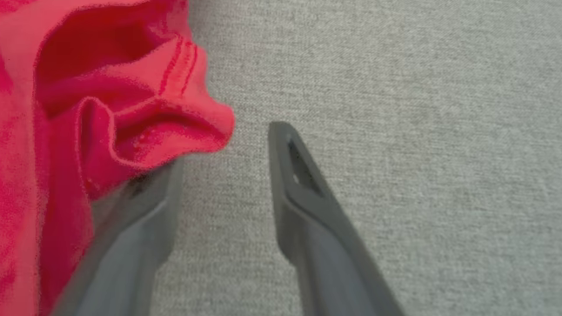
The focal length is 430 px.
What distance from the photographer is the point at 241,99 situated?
152 mm

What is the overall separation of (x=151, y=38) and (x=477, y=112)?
0.120 m

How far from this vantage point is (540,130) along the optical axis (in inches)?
6.63

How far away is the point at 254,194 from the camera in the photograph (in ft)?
0.447

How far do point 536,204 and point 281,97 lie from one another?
8.7 centimetres

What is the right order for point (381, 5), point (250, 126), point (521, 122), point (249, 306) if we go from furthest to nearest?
point (381, 5) → point (521, 122) → point (250, 126) → point (249, 306)

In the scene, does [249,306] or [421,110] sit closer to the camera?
[249,306]

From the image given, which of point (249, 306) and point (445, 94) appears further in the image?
point (445, 94)

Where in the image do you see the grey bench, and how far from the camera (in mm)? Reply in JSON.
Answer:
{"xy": [479, 52], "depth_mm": 186}

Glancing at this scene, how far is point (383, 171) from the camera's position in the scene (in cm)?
14.8

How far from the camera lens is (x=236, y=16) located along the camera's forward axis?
0.567ft

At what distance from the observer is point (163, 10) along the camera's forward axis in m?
0.139

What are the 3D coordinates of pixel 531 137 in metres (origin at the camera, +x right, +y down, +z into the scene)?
(0.087, -0.008, 0.166)

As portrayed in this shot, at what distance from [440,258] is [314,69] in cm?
7.6

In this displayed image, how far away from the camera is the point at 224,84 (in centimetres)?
15.4

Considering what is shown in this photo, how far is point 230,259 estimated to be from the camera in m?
0.127

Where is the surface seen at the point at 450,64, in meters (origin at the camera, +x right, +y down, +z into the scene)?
(0.066, -0.037, 0.179)

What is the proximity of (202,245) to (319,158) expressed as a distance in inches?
1.88
